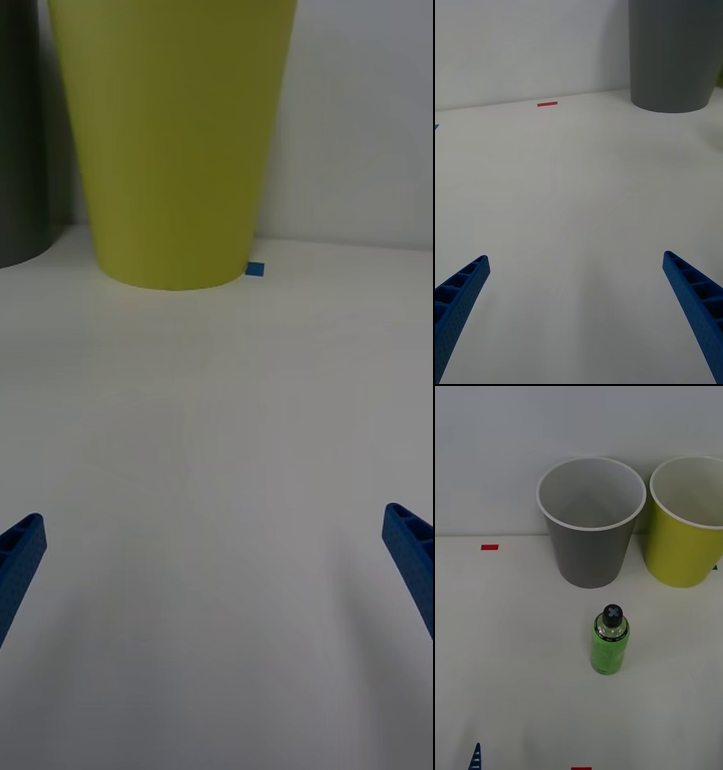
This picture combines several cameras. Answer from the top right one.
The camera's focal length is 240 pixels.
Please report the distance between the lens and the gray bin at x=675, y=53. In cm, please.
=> 37.9
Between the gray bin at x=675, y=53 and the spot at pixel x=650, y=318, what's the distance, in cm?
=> 39.6
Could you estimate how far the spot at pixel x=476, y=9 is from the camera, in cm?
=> 43.6
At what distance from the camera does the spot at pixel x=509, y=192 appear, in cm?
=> 29.2
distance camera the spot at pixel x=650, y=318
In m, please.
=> 0.160
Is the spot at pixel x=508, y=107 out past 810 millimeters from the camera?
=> No.
